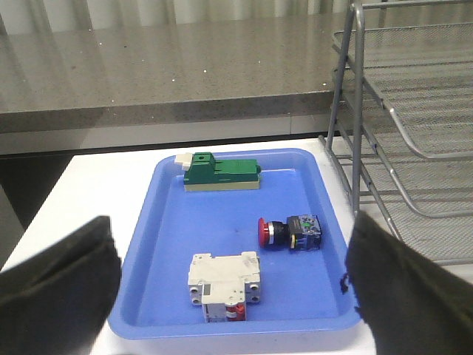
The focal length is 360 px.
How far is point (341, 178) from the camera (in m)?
0.552
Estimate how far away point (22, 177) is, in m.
0.733
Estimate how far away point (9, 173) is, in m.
0.726
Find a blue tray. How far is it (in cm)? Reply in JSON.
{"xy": [181, 223], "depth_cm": 51.4}
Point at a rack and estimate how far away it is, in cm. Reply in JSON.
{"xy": [404, 78], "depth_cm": 51.0}
